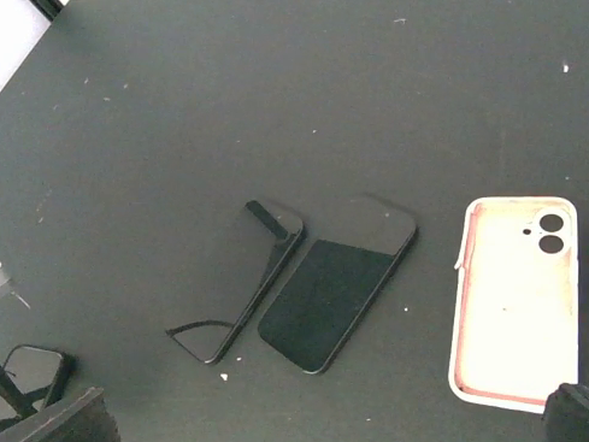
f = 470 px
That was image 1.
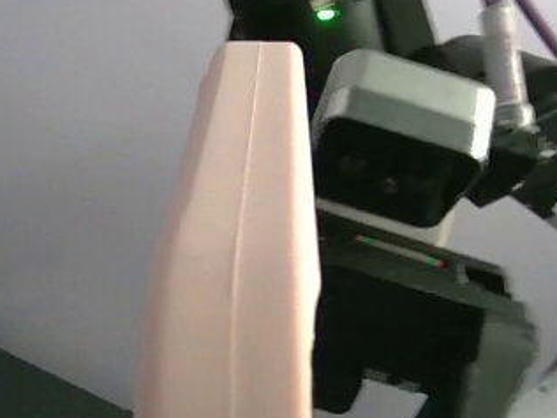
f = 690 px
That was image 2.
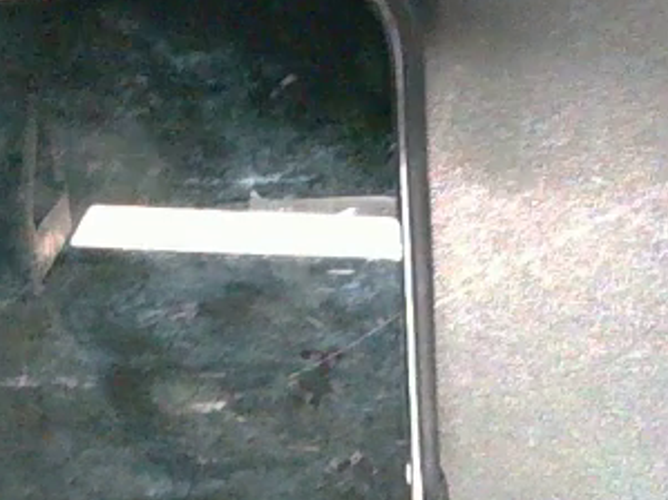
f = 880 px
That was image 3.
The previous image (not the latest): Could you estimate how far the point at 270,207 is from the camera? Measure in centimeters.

Approximately 6.7 centimetres.

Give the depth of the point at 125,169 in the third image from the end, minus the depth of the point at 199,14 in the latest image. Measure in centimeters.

45.6 centimetres.

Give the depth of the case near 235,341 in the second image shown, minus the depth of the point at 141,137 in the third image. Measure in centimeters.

-4.5 centimetres.

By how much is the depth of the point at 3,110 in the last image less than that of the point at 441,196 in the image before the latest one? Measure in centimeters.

9.7 centimetres.

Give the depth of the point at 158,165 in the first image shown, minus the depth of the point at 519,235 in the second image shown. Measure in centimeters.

-15.4 centimetres.

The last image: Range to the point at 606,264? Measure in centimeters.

Approximately 13.1 centimetres.

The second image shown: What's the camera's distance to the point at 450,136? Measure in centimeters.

Approximately 17.6 centimetres.

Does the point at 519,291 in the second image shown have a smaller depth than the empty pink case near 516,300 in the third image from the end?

No.

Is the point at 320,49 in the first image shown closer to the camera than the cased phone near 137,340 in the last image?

No.

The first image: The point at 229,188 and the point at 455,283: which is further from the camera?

The point at 229,188.

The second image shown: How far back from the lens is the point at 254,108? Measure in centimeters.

Approximately 8.2 centimetres.

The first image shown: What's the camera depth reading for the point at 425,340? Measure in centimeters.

Approximately 32.6 centimetres.

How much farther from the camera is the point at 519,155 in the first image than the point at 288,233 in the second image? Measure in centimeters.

30.5 centimetres.

